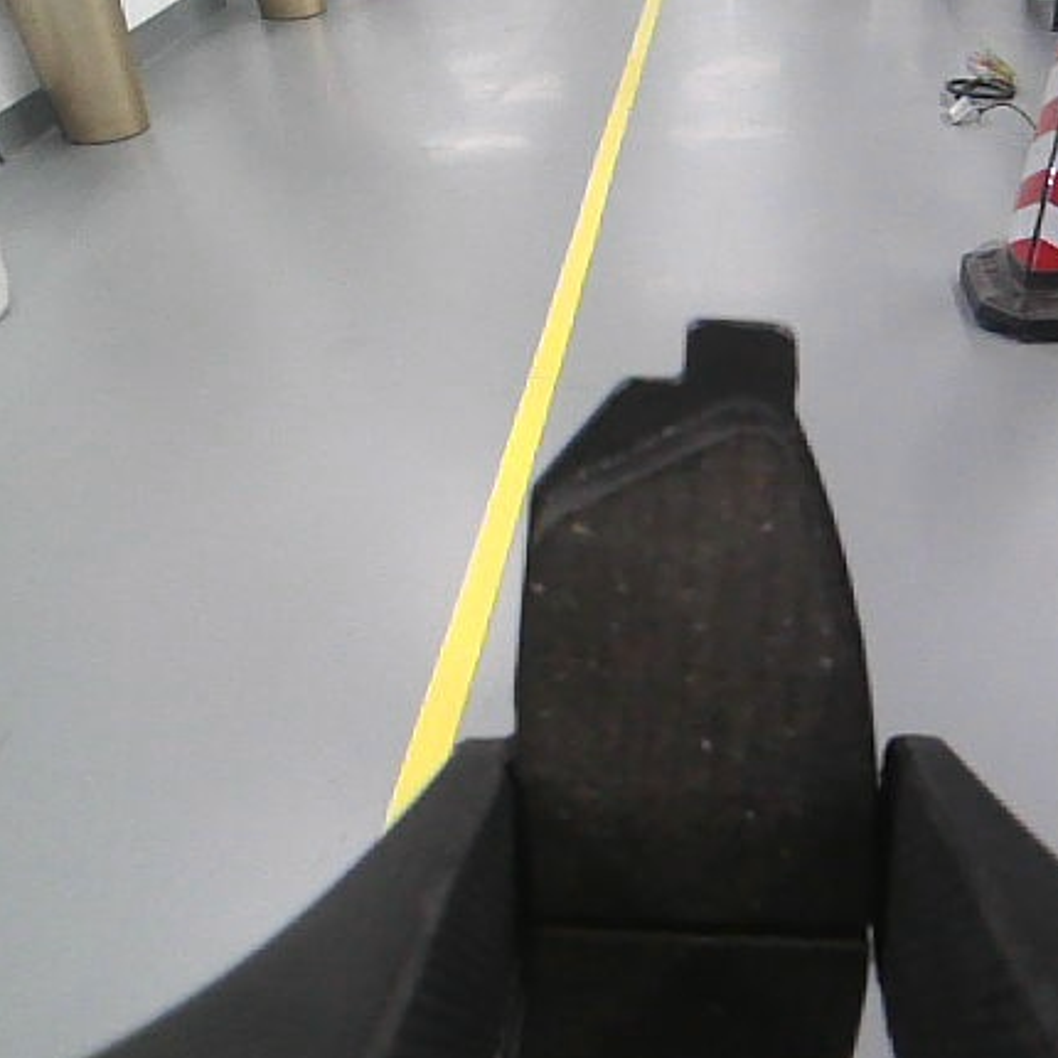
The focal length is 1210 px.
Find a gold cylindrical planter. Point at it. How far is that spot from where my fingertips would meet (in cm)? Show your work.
Where the fingertips would meet: pixel (700, 830), depth ≈ 12.0 cm
Gold cylindrical planter: pixel (70, 15), depth ≈ 321.1 cm
Forward = object depth − fingertip depth = 321.1 − 12.0 = 309.1 cm
Right of the fingertips ≈ -165.2 cm
Down from the fingertips ≈ -137.5 cm
Distance = √(forward² + right² + down²) = √(309.1² + (-165.2)² + (-137.5)²) = 376.5 cm
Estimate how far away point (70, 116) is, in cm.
338.2
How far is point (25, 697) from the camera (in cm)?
162.1
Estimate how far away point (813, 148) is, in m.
3.180
